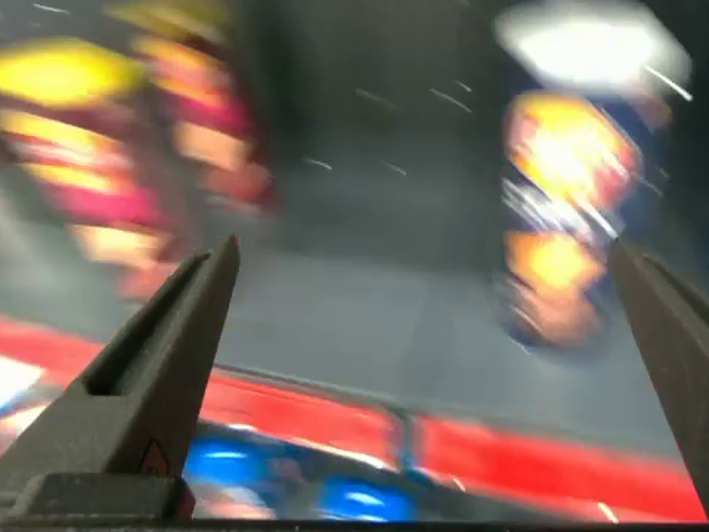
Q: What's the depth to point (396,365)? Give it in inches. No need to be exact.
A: about 14 inches
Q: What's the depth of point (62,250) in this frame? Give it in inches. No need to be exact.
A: about 22 inches
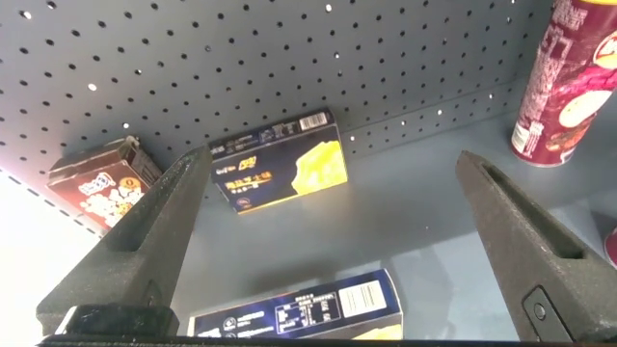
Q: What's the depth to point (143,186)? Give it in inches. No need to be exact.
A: about 14 inches
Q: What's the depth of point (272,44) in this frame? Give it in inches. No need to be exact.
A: about 13 inches
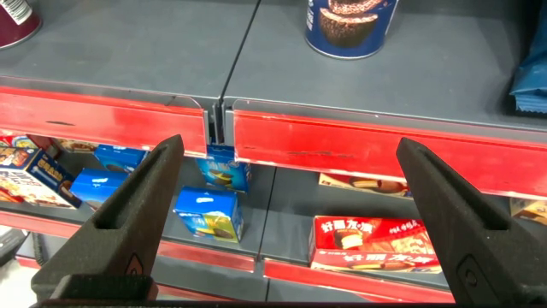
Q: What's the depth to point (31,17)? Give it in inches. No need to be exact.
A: about 10 inches
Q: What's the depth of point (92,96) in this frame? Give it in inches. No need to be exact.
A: about 9 inches
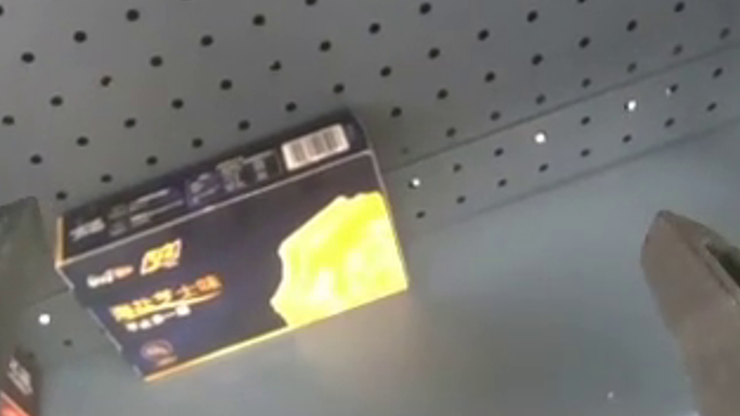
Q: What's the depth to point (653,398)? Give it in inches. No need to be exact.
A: about 15 inches
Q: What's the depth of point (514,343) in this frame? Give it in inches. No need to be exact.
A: about 16 inches
